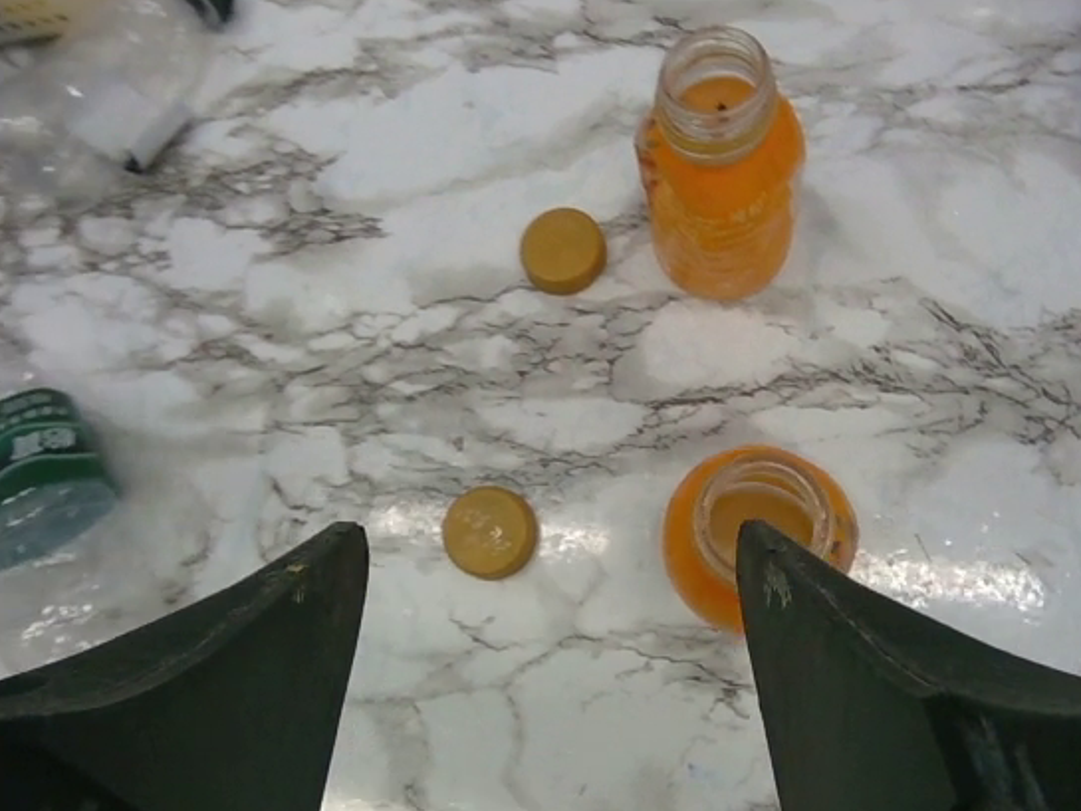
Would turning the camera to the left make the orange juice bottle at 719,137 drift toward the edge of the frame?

Yes.

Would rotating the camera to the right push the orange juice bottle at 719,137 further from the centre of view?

No.

